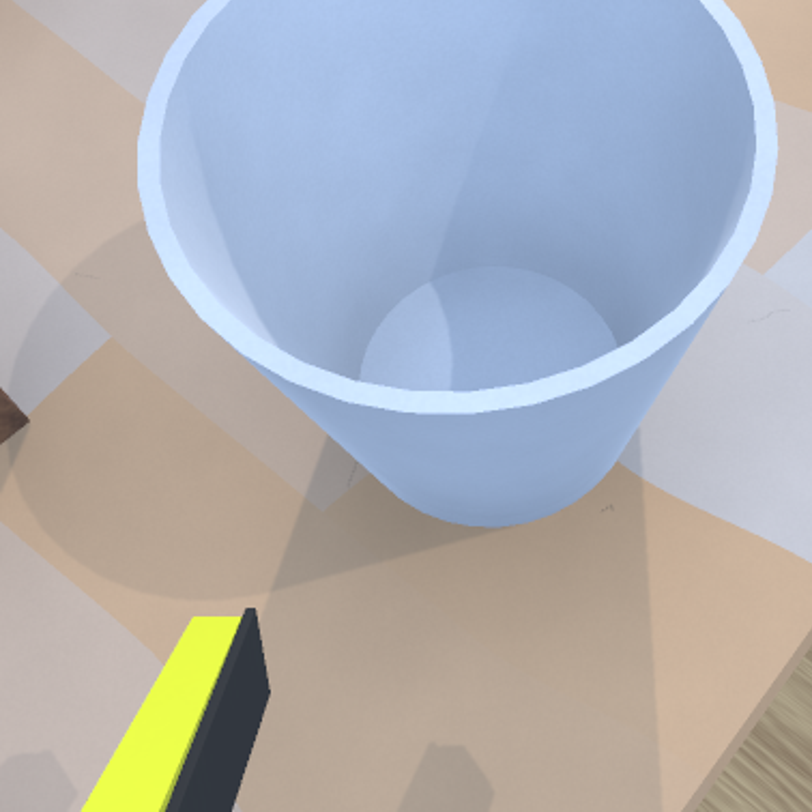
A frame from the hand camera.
To point right at the cup, I need to shift 1.9cm left and 1.1cm up.
The lateral correction needed for the spot at (82, 566) is to the left.
The lateral move that lines the hand up with the spot at (752, 503) is 4.2cm right.
